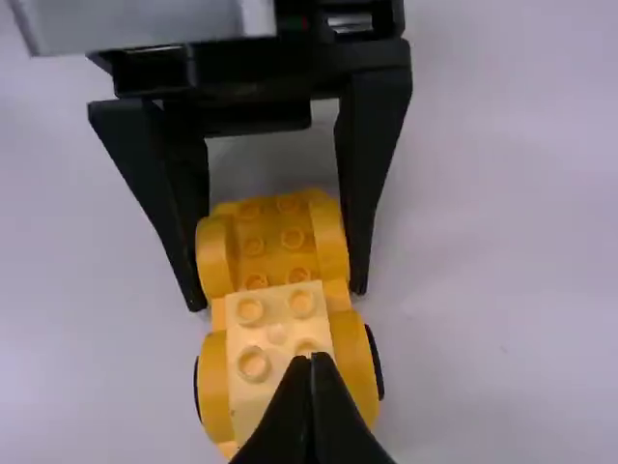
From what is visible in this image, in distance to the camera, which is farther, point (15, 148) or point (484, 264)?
point (15, 148)

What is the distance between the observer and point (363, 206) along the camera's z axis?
0.434ft

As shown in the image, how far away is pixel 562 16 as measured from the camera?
232 mm

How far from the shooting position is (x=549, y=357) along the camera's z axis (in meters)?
0.14

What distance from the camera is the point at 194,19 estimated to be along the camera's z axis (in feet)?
0.22

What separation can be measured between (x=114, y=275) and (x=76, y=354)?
3.6 cm

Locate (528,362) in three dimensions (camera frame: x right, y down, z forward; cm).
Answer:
(8.4, 4.8, 14.4)

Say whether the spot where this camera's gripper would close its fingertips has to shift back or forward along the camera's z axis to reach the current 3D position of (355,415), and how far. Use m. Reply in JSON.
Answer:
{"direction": "back", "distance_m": 0.031}

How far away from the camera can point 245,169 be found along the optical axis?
194mm

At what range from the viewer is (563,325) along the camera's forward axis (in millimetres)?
149

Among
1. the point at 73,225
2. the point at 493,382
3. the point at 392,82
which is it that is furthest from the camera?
the point at 73,225

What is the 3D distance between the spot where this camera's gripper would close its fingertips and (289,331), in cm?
2.1

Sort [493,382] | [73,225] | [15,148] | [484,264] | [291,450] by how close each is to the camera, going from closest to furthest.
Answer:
1. [291,450]
2. [493,382]
3. [484,264]
4. [73,225]
5. [15,148]

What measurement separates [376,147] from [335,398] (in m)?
0.08

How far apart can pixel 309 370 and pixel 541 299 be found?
120 mm

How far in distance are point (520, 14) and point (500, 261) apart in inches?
6.84

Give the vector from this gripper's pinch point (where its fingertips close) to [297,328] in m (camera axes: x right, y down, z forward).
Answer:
(-0.004, -0.007, 0.019)

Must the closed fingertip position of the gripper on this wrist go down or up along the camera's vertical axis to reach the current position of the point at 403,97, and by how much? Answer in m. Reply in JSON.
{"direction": "up", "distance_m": 0.078}

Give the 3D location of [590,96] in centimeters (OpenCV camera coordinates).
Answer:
(15.1, -7.5, 20.1)

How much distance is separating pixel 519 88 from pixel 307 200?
14.6cm

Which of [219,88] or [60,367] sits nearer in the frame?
[219,88]

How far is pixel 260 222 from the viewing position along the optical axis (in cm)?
15.1

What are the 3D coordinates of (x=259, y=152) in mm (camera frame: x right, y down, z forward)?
(-27, -44, 198)

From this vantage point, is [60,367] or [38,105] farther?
[38,105]

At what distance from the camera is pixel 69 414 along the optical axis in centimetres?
14.6

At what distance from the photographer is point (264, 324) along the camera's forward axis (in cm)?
11.6

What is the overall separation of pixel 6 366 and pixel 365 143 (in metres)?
0.17
